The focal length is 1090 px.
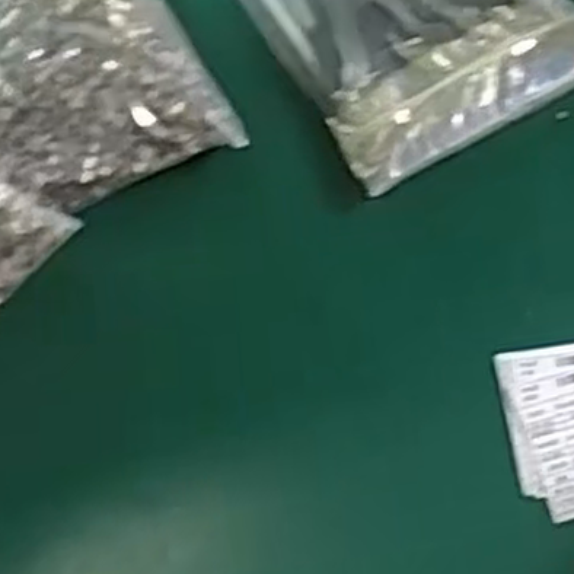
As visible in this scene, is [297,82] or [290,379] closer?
[290,379]

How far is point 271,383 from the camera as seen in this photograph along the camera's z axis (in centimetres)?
49.2

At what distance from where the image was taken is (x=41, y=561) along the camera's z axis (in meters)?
0.468

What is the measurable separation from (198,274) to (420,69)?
0.488ft

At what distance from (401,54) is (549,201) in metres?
0.104

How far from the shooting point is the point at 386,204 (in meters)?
0.518

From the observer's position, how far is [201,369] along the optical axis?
49.5 cm

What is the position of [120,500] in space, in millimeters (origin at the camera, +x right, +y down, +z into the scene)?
(-71, 90, 476)

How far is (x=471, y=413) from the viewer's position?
1.582ft

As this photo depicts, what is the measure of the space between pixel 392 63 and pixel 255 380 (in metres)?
0.171

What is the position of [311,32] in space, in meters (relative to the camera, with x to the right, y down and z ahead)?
(0.012, -0.131, 0.551)

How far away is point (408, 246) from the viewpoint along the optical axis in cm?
51.0

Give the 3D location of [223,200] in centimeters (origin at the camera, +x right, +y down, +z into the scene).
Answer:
(-3.0, -4.2, 52.4)

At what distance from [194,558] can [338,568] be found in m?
0.061

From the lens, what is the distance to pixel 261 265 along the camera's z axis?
511mm

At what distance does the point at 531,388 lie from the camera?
48.1cm

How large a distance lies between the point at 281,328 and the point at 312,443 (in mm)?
54

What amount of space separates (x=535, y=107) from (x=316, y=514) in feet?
0.740

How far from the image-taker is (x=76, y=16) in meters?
0.529

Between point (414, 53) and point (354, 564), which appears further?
point (414, 53)
